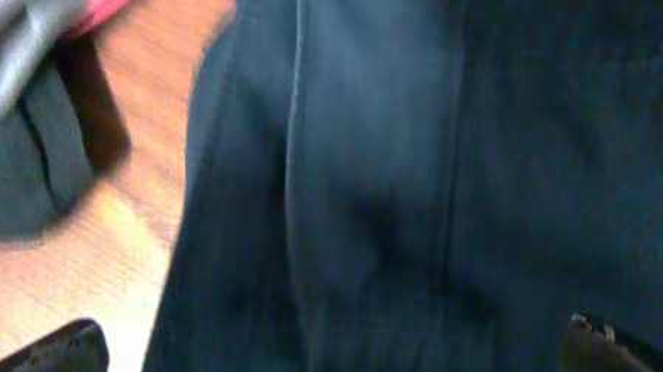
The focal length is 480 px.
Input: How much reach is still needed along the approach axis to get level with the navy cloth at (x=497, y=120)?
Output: 7.5 cm
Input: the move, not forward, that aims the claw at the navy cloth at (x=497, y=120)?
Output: 5.2 cm right / 1.9 cm up
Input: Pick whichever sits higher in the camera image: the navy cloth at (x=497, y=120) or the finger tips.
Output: the navy cloth at (x=497, y=120)
